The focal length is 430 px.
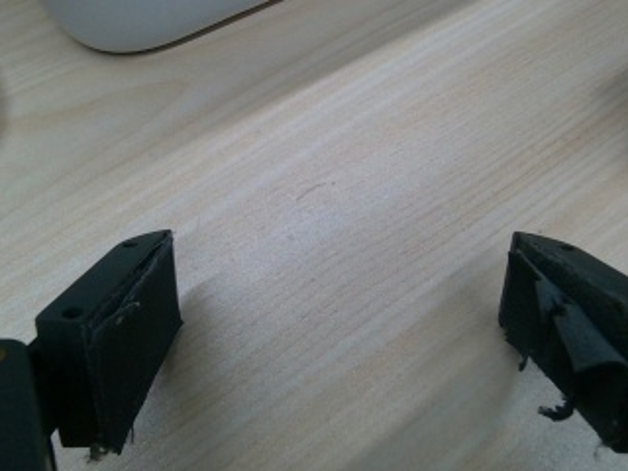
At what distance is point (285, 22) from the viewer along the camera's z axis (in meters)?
0.155

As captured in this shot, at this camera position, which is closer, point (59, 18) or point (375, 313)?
point (375, 313)

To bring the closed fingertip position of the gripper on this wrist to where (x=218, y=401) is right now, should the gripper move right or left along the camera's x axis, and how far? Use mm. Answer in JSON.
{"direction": "left", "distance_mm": 28}

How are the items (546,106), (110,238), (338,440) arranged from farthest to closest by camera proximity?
(546,106), (110,238), (338,440)

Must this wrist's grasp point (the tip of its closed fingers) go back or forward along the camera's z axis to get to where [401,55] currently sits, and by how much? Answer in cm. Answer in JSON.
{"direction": "forward", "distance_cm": 3.4}

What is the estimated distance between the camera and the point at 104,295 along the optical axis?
0.064 meters

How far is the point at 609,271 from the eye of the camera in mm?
71

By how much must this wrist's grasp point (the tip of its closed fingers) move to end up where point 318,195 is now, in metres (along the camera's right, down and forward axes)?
(-0.005, -0.019, 0.006)

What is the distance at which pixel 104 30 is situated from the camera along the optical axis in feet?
0.447

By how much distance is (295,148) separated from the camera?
0.419 ft

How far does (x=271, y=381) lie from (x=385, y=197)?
5.8 cm

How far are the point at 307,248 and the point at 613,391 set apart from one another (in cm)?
7.0

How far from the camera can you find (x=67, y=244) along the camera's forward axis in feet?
0.366

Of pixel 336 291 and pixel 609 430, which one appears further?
pixel 336 291

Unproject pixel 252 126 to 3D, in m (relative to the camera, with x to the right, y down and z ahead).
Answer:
(-0.019, -0.034, 0.132)

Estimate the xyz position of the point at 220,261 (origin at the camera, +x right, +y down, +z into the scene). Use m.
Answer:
(-0.024, 0.007, 0.110)

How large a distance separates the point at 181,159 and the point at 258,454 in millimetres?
82

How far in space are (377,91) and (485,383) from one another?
93 millimetres

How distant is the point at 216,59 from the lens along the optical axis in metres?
0.145

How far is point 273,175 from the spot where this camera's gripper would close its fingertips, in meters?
0.032

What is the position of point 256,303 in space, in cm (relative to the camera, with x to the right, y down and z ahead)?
(-1.4, 1.7, 10.5)

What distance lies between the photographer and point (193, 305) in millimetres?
104

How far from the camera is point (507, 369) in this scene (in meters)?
0.098

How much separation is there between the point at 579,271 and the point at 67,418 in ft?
0.269

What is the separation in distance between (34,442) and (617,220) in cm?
13.7

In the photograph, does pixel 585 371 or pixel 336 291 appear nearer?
pixel 585 371

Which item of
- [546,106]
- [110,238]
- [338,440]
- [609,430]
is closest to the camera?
[609,430]
